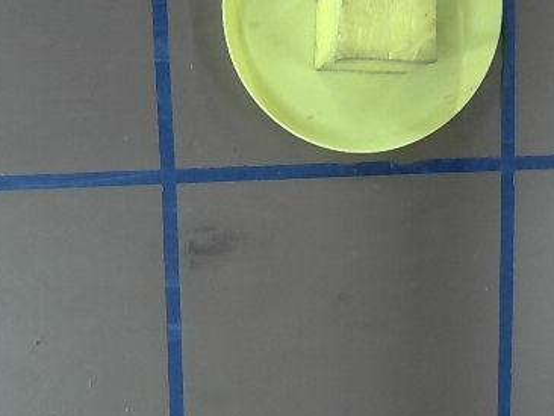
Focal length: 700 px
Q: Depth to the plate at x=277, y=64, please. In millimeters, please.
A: 468
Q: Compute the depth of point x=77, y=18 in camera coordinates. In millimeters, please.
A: 451
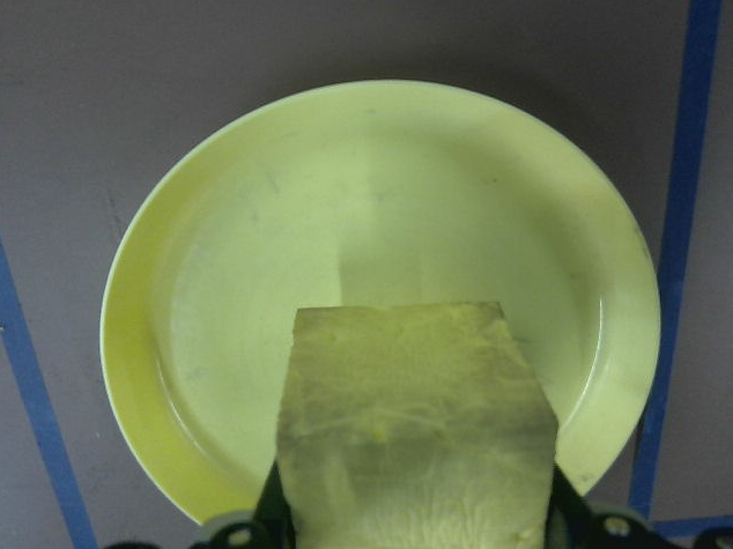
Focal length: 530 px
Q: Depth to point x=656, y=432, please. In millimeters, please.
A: 217
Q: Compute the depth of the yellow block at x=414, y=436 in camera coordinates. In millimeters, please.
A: 113
